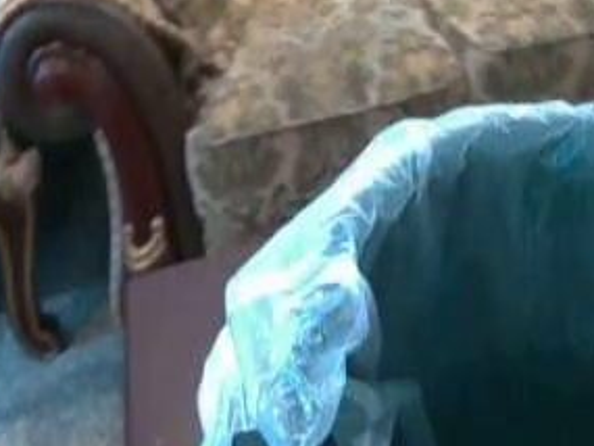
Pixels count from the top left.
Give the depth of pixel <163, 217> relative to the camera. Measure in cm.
around 131.5 centimetres

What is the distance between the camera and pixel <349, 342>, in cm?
around 17.9 centimetres

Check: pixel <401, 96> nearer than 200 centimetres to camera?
yes

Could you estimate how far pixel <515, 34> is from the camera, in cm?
around 128.3 centimetres

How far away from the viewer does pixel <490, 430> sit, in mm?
around 277 millimetres

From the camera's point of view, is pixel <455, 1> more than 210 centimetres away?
no

